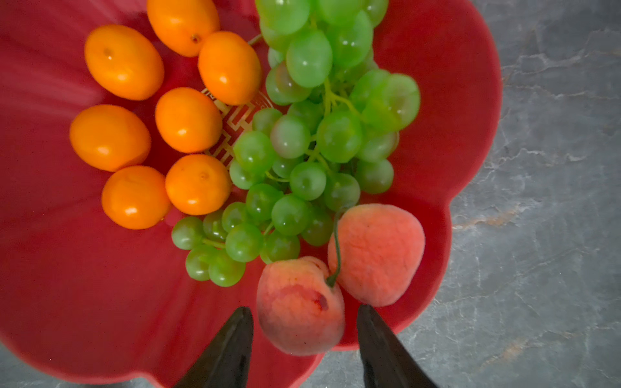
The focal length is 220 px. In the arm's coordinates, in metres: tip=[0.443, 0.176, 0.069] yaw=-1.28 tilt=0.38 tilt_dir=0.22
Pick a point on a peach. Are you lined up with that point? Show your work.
Peach: pixel (300, 307)
Where the gripper would land: (301, 317)
Offset right in the image ≈ 0.000 m
Offset up in the image ≈ 0.009 m
Image right, in the arm's axes = (cos(yaw), sin(yaw)) = (cos(-1.28), sin(-1.28)) = (0.287, -0.958)
Image up, in the arm's axes = (-sin(yaw), cos(yaw)) = (0.958, 0.287)
Move = offset right · image right + offset up · image up = 0.000 · (0.287, -0.958) + 0.009 · (0.958, 0.287) = (0.009, 0.003) m
Target = tip + move = (0.443, 0.176) + (0.009, 0.003) = (0.452, 0.179) m
Length of the move = √(0.009² + 0.003²) = 0.009 m
Lined up (within 0.02 m)? 0.009 < 0.02, so yes
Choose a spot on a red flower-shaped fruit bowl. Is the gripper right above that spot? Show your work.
Red flower-shaped fruit bowl: pixel (106, 314)
Where the gripper would land: (301, 317)
Offset right in the image ≈ -0.099 m
Offset up in the image ≈ -0.010 m
Image right, in the arm's axes = (cos(yaw), sin(yaw)) = (cos(-1.28), sin(-1.28)) = (0.287, -0.958)
Image up, in the arm's axes = (-sin(yaw), cos(yaw)) = (0.958, 0.287)
Move = offset right · image right + offset up · image up = -0.099 · (0.287, -0.958) + (-0.010) · (0.958, 0.287) = (-0.038, 0.092) m
Target = tip + move = (0.443, 0.176) + (-0.038, 0.092) = (0.405, 0.268) m
Length of the move = √((-0.038)² + 0.092²) = 0.100 m
Lined up (within 0.02 m)? 0.100 ≥ 0.02, so no
